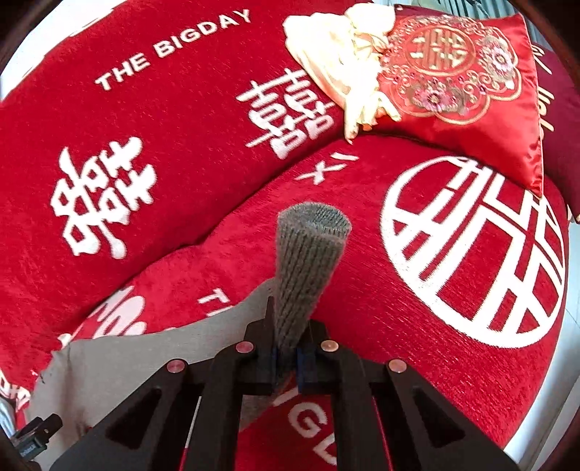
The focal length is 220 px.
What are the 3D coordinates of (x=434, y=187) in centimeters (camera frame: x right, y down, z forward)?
(19.0, -7.7, 22.8)

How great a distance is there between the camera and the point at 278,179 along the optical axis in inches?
14.80

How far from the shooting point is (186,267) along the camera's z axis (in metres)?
0.314

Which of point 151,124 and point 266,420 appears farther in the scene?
point 151,124

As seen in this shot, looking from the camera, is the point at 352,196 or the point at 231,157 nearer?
the point at 352,196

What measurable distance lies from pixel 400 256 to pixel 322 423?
0.542 feet

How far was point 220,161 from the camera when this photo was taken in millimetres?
317

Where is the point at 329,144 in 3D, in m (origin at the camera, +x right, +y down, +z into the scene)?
(0.088, -0.201, 0.397)

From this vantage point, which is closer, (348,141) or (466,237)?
(466,237)

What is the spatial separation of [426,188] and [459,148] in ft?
0.450

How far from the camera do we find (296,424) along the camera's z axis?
0.144 metres

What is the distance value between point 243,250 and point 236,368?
24.0 cm

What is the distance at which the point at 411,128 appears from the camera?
299mm

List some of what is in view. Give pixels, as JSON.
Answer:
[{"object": "cream cloth", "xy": [340, 58]}, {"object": "embroidered red cushion", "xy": [464, 72]}, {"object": "sweater", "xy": [126, 366]}]

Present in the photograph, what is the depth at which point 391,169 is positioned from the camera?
0.936 feet

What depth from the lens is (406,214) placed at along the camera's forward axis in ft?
0.714

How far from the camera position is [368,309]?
0.172 metres
